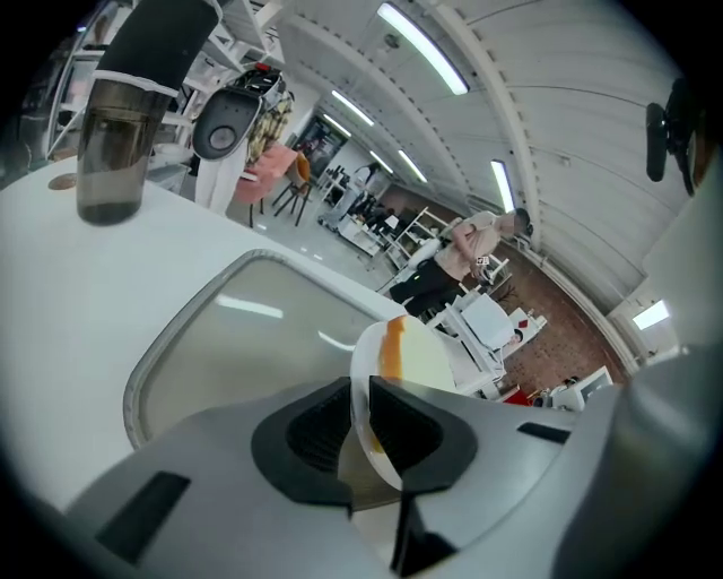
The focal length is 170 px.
Prompt: The tray near (215, 351) closer than point (503, 317)?
Response: Yes

Prompt: I need the actual distance from the tray near (215, 351) to point (224, 243), not the on-screen one. Tell me briefly.
Response: Going straight from the tray near (215, 351) to point (224, 243) covers 149mm.

Prompt: If you measured straight from point (367, 236) to point (472, 154) with a ruler, what would you get? Tell me briefly.
Response: Point (367, 236) and point (472, 154) are 2643mm apart.

Prompt: Depth estimate for point (224, 243), please. Tell me briefly.
Response: Measured from the camera, point (224, 243) is 183mm away.

